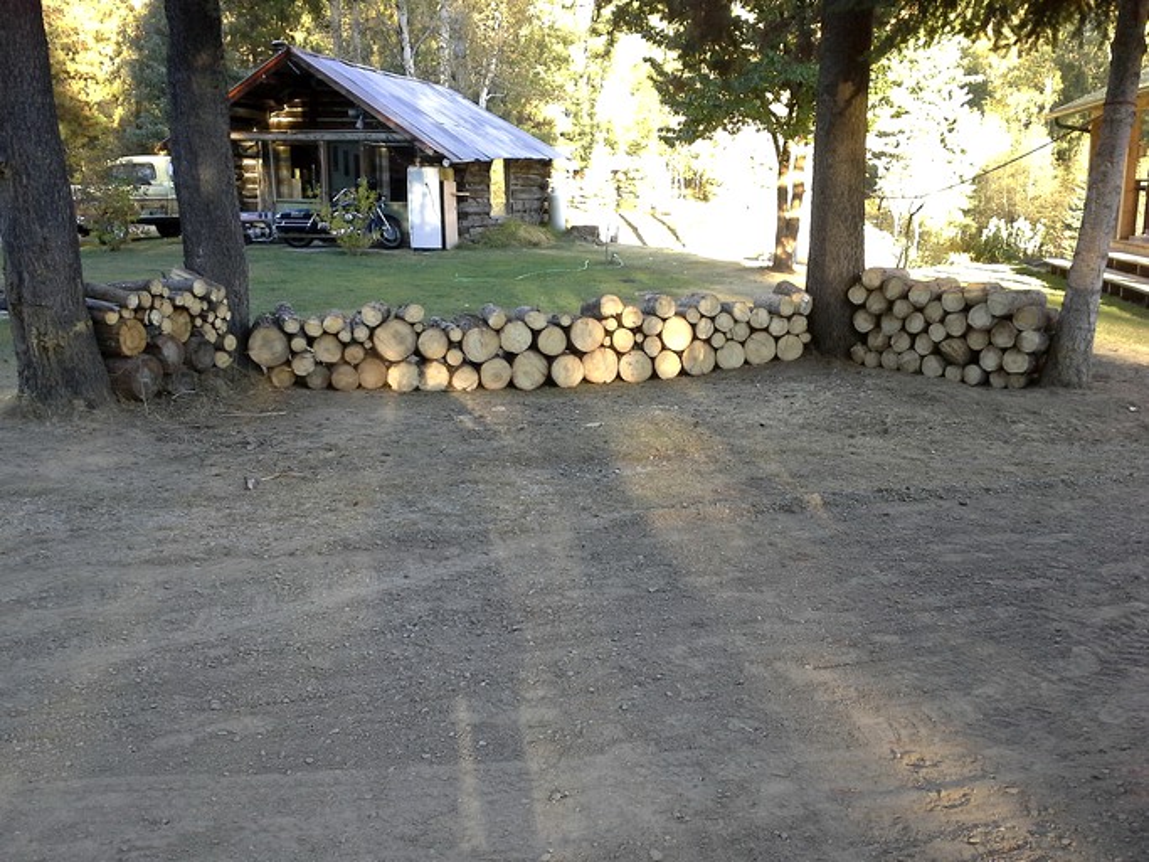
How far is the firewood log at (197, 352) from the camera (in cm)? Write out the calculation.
Opposite edges: (199, 335), (199, 373)
Real size ≈ 31.3 cm
Apparent size = 373 − 335 = 38 px
Focal length ≈ 1050 px
Distance from the camera = focal length × real size / apparent size = 1050 × 31.3 / 38 = 864.9 cm
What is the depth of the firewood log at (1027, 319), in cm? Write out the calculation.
Opposite edges: (1011, 318), (1047, 318)
Real size ≈ 32.3 cm
Apparent size = 1047 − 1011 = 36 px
Distance from the camera = focal length × real size / apparent size = 1050 × 32.3 / 36 = 942.1 cm
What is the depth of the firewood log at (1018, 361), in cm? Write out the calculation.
Opposite edges: (1001, 358), (1039, 358)
Real size ≈ 34.4 cm
Apparent size = 1039 − 1001 = 38 px
Distance from the camera = focal length × real size / apparent size = 1050 × 34.4 / 38 = 950.5 cm
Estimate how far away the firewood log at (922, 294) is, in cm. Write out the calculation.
Opposite edges: (907, 294), (937, 294)
Real size ≈ 28.8 cm
Apparent size = 937 − 907 = 30 px
Distance from the camera = focal length × real size / apparent size = 1050 × 28.8 / 30 = 1008.0 cm
